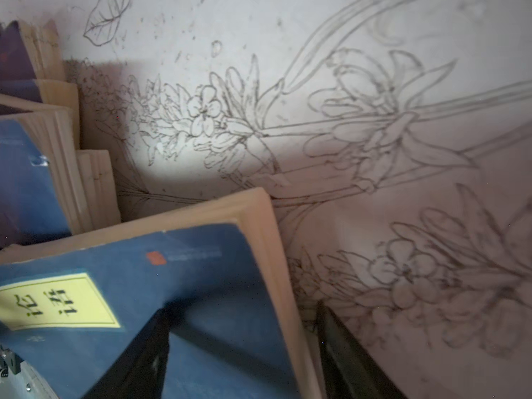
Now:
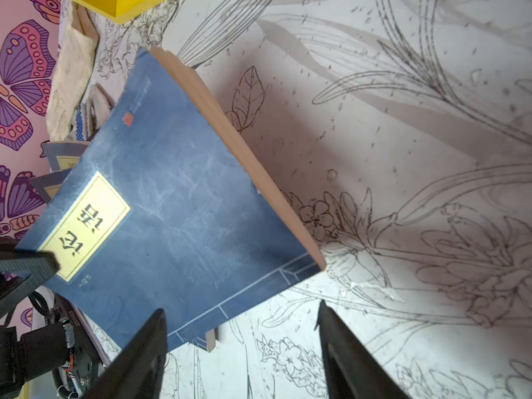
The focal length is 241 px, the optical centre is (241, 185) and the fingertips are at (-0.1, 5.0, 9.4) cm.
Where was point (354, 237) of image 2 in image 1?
[242, 121]
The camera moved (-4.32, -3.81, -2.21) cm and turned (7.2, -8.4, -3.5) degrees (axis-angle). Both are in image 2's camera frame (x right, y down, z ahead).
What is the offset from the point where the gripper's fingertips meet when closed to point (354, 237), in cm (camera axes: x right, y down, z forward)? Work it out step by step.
Match in image 1: (242, 121)
Lens distortion: small, but non-square pixels can throw off triangulation
Estimated depth ≈ 12.9 cm
Right of the camera ≈ 6.1 cm
Down from the camera ≈ 2.6 cm
Offset = (right, down, depth) − fingertips = (6.1, 2.6, 12.9) − (-0.1, 5.0, 9.4) = (6.2, -2.4, 3.5) cm
Between the fingers? no
